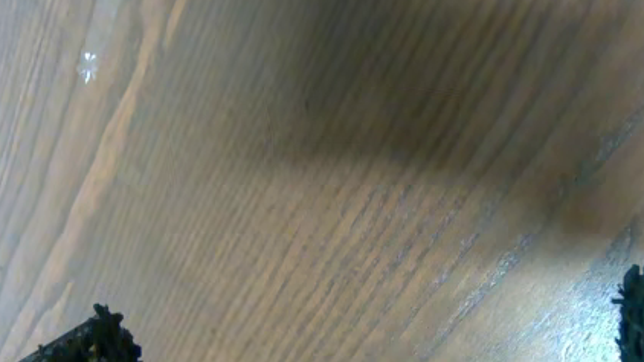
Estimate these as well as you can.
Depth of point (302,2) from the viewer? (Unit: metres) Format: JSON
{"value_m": 0.179}
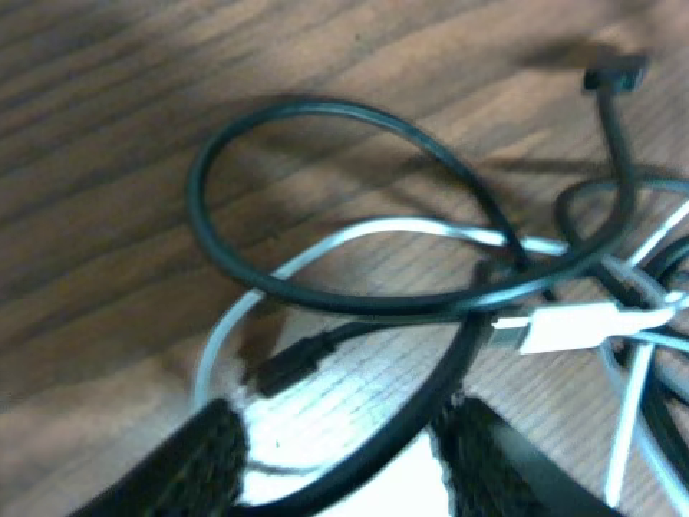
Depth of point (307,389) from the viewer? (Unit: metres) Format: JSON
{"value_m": 0.139}
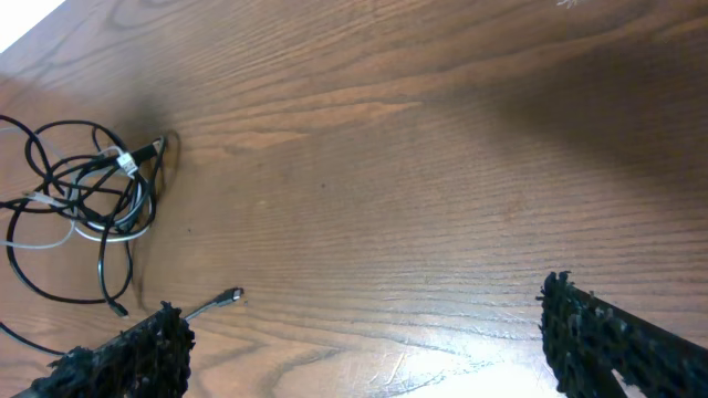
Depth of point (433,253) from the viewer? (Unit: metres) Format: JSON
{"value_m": 0.252}
